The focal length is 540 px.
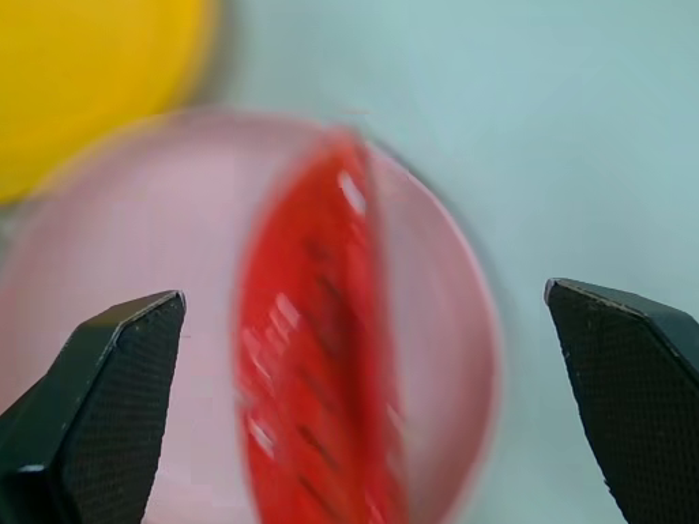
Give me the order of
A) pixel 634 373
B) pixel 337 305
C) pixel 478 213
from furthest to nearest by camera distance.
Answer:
1. pixel 478 213
2. pixel 337 305
3. pixel 634 373

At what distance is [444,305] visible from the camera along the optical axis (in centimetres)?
22.4

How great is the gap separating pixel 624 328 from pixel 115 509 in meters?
0.07

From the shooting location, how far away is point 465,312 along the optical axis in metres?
0.22

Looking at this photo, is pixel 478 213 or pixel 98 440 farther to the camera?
pixel 478 213

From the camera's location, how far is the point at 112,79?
24.0 cm

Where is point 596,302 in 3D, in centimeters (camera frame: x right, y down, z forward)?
(3.9, 0.7, 8.8)

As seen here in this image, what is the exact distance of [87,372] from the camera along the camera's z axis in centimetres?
6.5

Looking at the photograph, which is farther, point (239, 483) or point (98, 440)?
point (239, 483)

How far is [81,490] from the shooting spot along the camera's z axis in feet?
0.20

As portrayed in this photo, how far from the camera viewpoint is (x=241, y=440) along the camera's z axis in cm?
20.5

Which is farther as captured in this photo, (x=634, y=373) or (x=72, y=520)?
(x=634, y=373)

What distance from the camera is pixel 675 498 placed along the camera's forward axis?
70 millimetres

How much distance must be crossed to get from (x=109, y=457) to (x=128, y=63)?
0.733ft

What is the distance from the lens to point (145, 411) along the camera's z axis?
8.0 cm

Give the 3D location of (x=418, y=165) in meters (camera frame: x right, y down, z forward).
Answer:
(0.032, -0.044, 0.249)

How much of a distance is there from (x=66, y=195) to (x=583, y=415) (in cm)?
19.5

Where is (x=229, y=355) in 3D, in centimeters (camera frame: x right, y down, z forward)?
(-4.8, 3.8, 21.4)

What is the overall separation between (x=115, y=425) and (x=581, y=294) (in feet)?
0.25

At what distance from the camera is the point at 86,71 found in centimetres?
24.1

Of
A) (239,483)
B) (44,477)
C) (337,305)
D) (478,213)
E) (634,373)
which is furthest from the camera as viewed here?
(478,213)

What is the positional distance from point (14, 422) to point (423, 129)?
0.23 meters

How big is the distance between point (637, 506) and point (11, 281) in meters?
0.20
